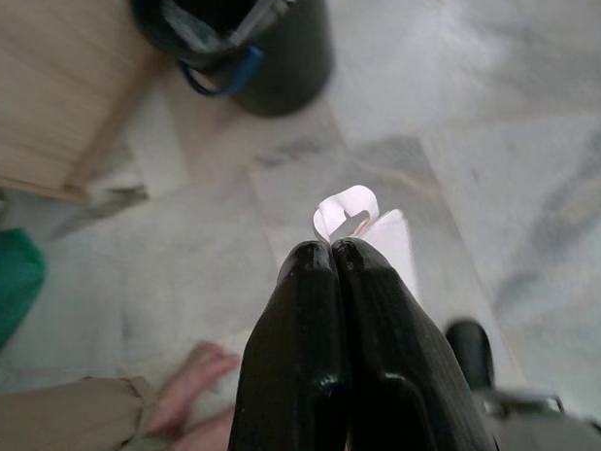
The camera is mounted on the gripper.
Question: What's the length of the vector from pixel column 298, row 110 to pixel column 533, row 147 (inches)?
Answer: 17.2

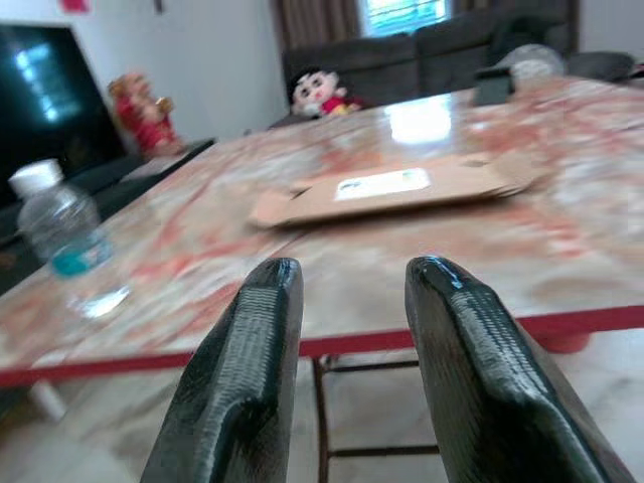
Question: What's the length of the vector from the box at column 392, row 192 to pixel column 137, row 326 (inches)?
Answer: 10.9

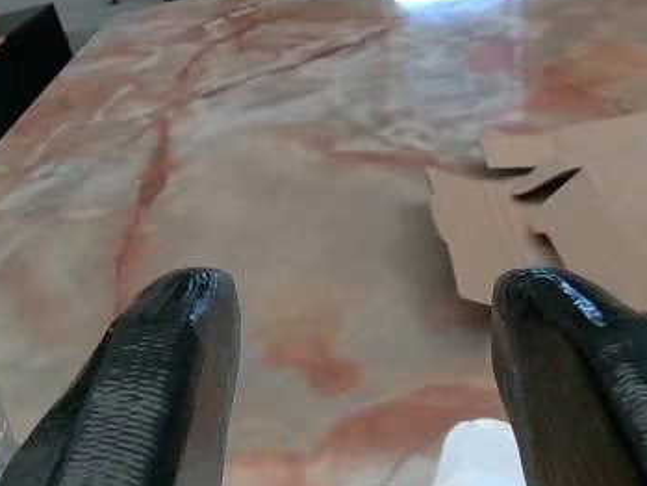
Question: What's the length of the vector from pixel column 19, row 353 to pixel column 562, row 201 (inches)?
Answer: 9.3

